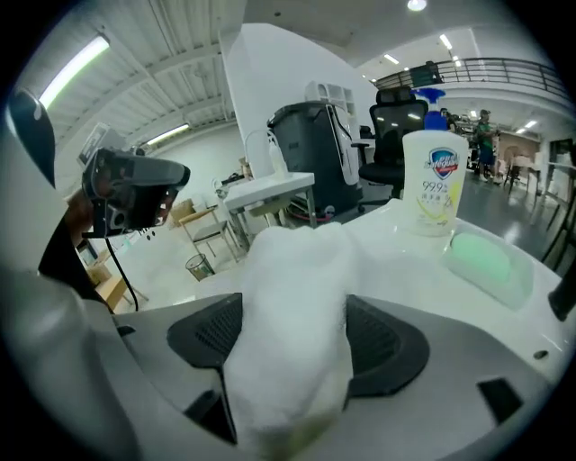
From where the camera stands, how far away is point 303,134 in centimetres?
95.9

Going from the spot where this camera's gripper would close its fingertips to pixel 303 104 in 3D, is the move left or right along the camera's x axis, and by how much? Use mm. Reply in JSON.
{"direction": "right", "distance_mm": 133}

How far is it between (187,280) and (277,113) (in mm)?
2091

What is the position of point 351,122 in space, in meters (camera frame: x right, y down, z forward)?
(1.345, -2.229, 2.285)

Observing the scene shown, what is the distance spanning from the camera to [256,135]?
129.7 cm

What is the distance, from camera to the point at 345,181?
3.849ft

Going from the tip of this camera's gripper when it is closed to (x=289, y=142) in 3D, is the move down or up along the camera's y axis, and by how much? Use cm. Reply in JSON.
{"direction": "up", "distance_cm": 81.1}

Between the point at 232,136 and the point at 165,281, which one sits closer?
the point at 165,281

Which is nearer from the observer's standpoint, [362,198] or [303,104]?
[303,104]

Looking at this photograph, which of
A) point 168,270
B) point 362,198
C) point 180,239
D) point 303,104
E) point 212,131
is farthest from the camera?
point 212,131

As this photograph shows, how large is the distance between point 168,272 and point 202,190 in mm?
3036

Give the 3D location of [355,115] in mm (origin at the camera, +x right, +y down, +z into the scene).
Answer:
(1447, -2425, 2242)

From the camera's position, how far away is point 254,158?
4.541 feet

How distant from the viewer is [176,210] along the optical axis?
10.726 feet

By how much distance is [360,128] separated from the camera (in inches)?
98.79

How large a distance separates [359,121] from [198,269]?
3.989m

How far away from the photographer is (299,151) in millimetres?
1043

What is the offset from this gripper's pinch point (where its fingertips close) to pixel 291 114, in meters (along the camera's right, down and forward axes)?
(0.035, -0.983, 0.814)

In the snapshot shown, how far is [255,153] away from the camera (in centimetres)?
136.4

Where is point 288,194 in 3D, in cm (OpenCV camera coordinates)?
(0.4, -17.8, 70.9)

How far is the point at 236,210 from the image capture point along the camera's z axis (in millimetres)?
649

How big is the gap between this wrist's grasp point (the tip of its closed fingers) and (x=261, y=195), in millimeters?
609

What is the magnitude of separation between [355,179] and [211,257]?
195.4 centimetres

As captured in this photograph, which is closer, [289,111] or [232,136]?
[289,111]

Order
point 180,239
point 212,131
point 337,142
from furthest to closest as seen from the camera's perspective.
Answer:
point 212,131 → point 180,239 → point 337,142

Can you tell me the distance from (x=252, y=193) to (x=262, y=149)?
1.019m

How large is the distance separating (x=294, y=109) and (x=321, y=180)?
627 mm
